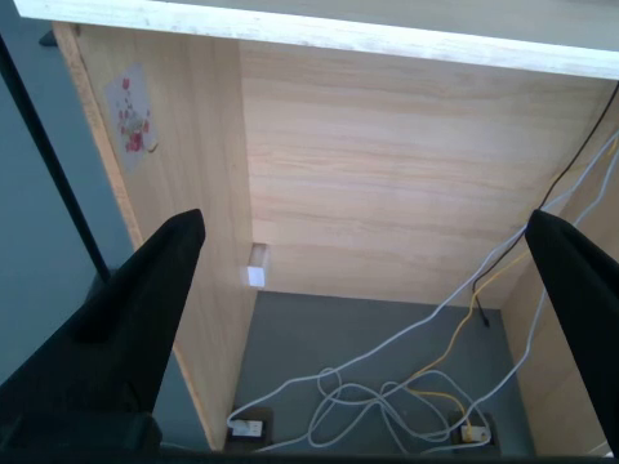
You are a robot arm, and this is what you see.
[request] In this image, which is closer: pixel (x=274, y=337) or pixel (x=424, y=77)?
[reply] Pixel (x=424, y=77)
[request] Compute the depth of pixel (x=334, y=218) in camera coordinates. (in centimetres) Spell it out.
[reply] One hundred ten centimetres
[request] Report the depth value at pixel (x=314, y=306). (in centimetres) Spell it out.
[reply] One hundred thirty-one centimetres
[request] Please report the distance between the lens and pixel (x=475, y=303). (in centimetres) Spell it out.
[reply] One hundred twenty-nine centimetres
